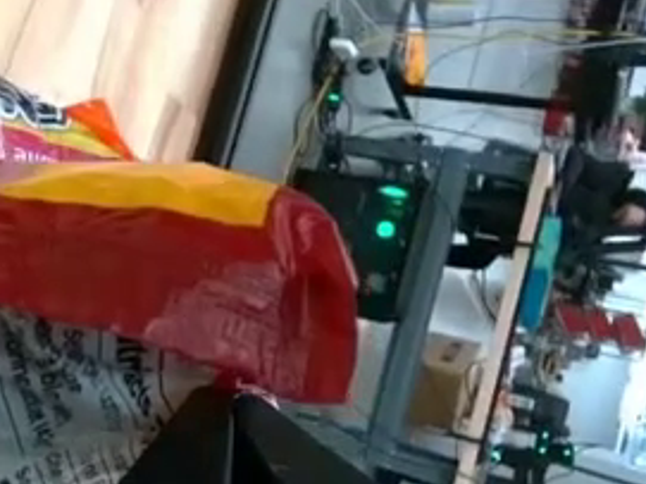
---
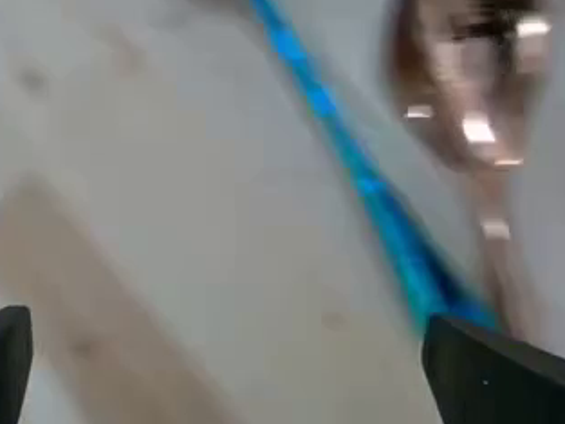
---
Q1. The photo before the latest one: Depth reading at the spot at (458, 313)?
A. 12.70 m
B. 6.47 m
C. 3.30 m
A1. C.

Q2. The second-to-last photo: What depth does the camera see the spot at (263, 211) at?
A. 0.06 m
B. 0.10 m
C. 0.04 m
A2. B.

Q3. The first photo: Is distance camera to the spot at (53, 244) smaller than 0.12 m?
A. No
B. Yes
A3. B.

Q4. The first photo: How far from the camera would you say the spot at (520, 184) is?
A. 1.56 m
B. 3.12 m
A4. B.

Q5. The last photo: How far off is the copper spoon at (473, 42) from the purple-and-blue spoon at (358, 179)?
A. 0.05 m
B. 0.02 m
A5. A.

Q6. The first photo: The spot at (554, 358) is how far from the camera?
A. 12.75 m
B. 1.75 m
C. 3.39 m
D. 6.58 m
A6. C.

